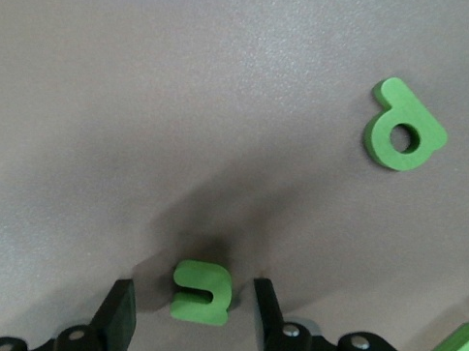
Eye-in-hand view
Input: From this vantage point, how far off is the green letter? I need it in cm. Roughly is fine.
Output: 15
